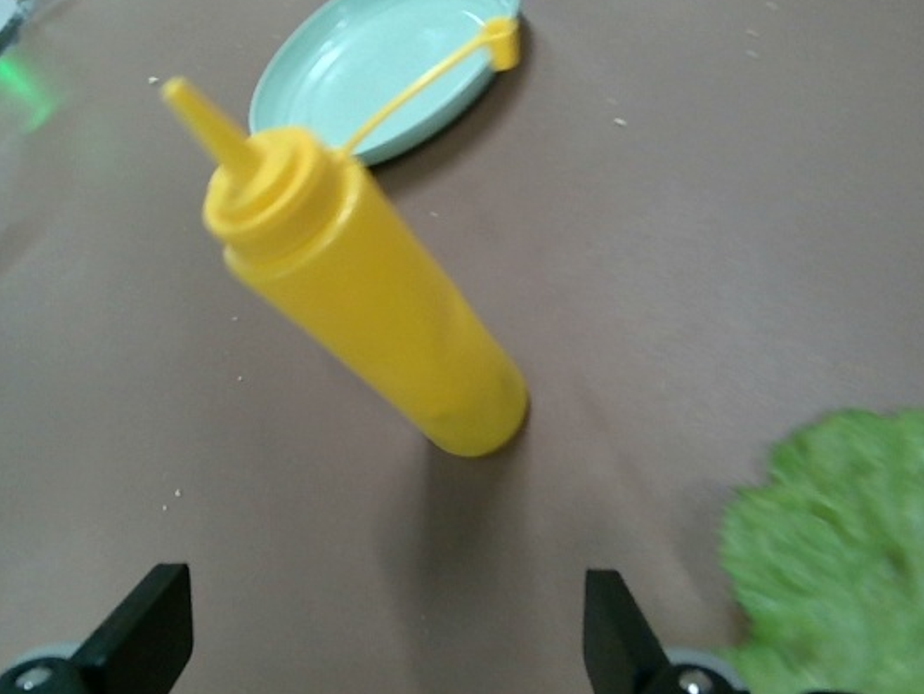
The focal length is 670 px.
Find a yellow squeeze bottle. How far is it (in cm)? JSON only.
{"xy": [304, 221], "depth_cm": 17.2}
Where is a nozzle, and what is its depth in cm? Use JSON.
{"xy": [222, 139], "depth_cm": 16.4}
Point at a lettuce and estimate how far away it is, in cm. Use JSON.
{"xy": [855, 559], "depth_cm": 19.4}
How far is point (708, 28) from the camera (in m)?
0.347
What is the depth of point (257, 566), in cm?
29.8
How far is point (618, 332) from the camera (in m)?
0.279
